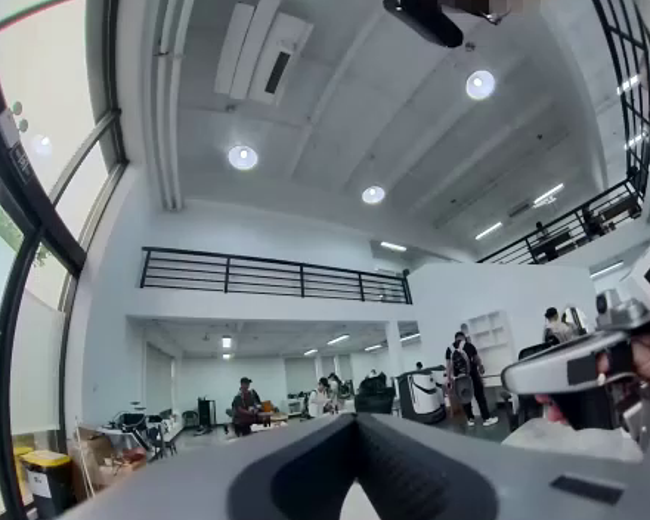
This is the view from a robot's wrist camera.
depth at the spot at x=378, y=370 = 7.62m
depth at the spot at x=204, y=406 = 6.09m
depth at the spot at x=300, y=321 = 4.29m
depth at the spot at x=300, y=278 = 4.93m
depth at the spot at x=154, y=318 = 3.30m
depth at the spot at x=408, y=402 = 3.58m
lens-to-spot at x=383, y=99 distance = 4.36m
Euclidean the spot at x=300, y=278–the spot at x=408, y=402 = 3.49m
